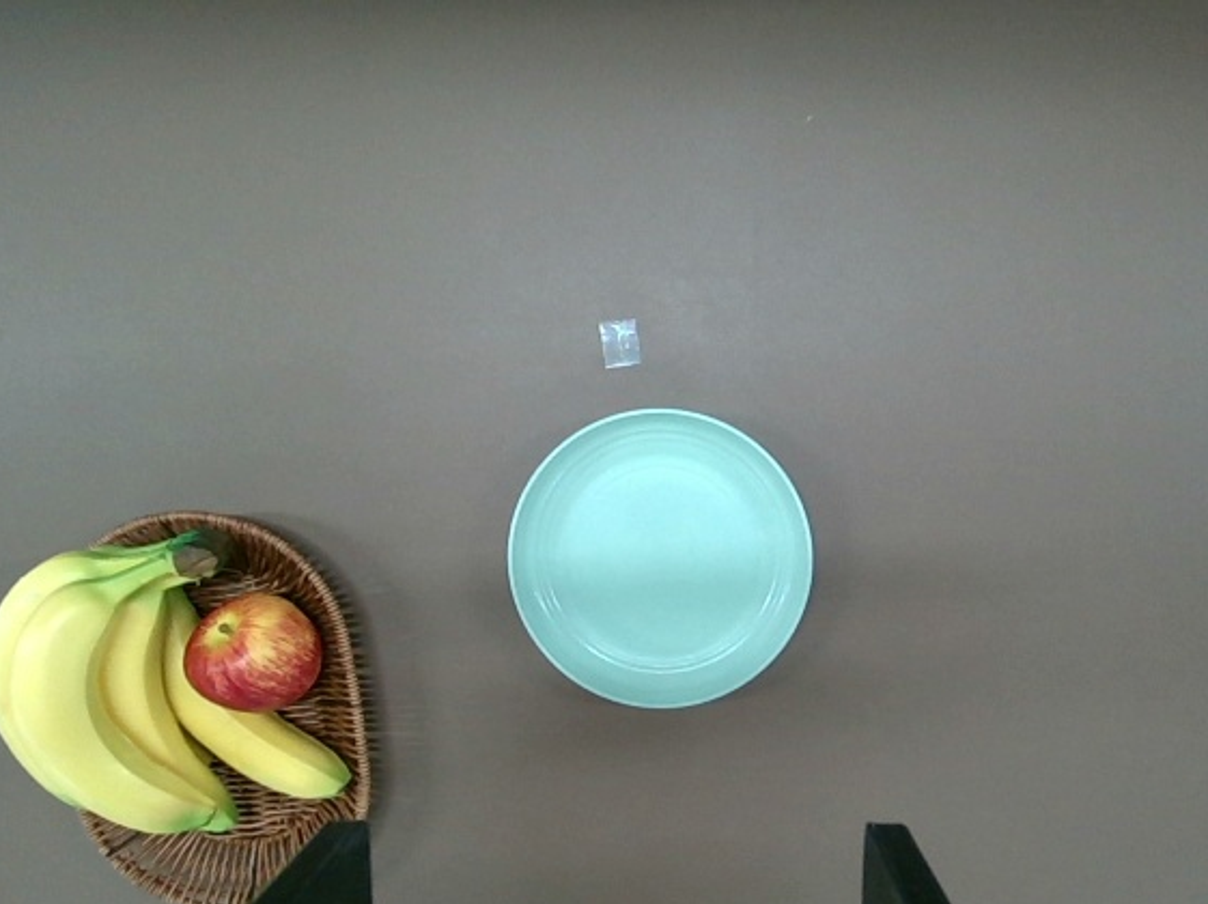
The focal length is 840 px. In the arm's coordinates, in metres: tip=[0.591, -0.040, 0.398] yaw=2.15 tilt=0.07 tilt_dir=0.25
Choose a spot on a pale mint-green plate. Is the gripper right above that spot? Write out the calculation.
Pale mint-green plate: pixel (657, 543)
Going straight down, the gripper lands at: (670, 527)
Error right in the picture ~ -0.009 m
Error up in the picture ~ -0.011 m
Picture right, in the arm's axes = (cos(yaw), sin(yaw)) = (cos(2.15), sin(2.15)) = (-0.547, 0.837)
Picture up, in the arm's axes = (-sin(yaw), cos(yaw)) = (-0.837, -0.547)
Move = error right * picture right + error up * picture up = -0.009 * (-0.547, 0.837) + (-0.011) * (-0.837, -0.547) = (0.014, -0.002) m
Goal = tip + move = (0.591, -0.040) + (0.014, -0.002) = (0.605, -0.042) m
Length of the move = sqrt(0.014**2 + (-0.002)**2) = 0.014 m
Lined up (within 0.02 m)? 0.014 < 0.02, so yes
